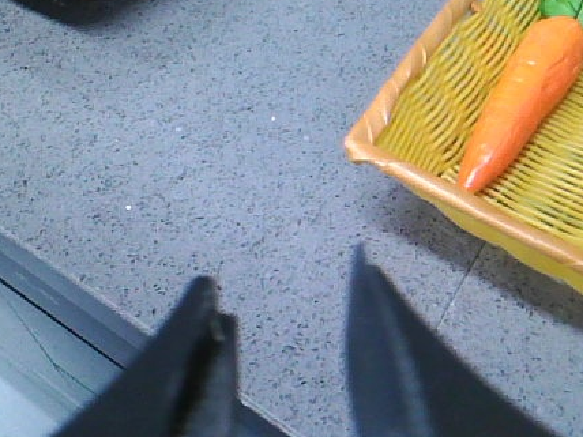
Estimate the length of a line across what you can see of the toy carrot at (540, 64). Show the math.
True span ~ 3.8 cm
Edges: (514, 50), (573, 83)
Span in pixels = sqrt((573 - 514)**2 + (83 - 50)**2) = 68 px
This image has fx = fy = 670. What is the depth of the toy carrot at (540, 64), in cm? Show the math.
Depth = focal length * true span / span in pixels = 670 * 3.8 / 68 = 37.4 cm
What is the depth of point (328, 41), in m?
0.47
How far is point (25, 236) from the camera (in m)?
0.37
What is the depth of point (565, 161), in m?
0.38
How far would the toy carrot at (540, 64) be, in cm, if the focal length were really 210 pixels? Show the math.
Depth = focal length * true span / span in pixels = 210 * 3.8 / 68 = 11.7 cm
